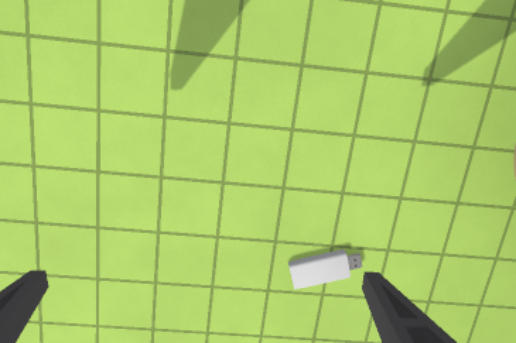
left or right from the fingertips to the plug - Right.
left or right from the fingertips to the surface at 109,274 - Left.
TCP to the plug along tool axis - 6.4 cm.
